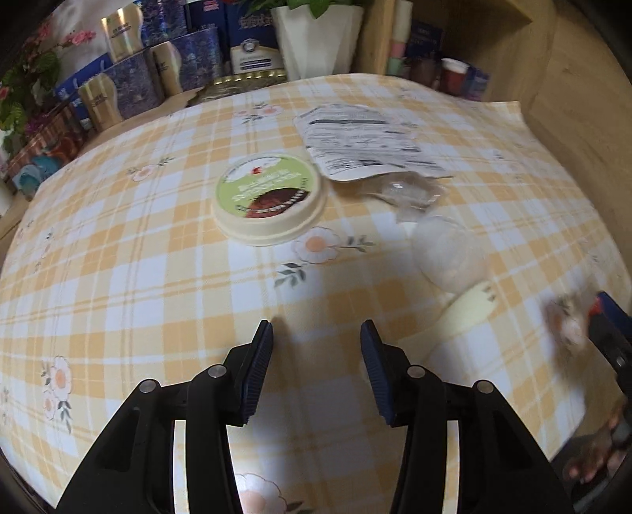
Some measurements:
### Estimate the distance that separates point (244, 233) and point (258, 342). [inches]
3.2

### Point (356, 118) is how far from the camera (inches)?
8.5

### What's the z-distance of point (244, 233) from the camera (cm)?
15.5

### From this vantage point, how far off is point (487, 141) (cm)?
27.6

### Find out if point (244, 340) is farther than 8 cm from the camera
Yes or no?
yes

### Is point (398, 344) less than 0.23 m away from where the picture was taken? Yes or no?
yes

